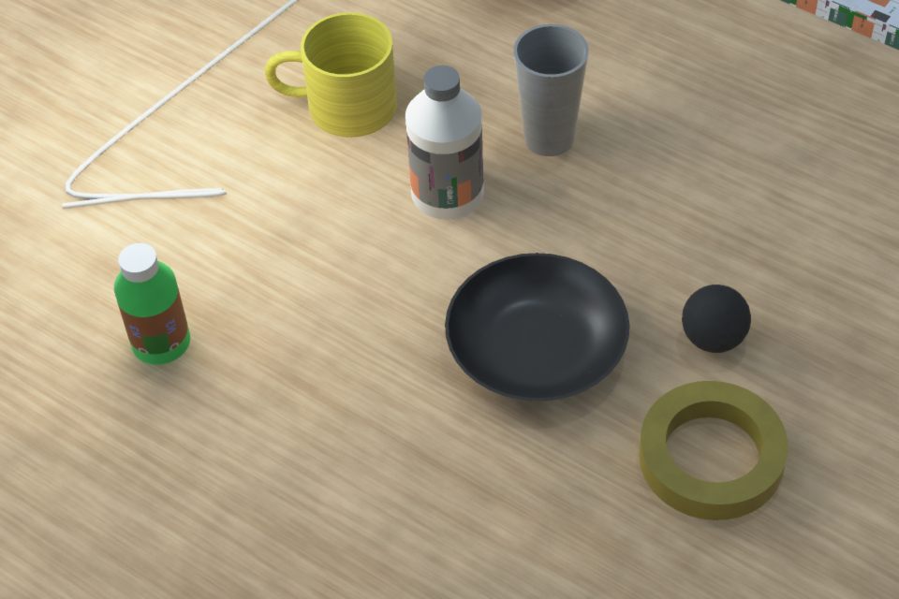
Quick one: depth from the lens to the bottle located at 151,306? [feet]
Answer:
4
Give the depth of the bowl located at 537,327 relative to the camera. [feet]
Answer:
5
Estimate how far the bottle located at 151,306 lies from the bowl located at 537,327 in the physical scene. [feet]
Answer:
1
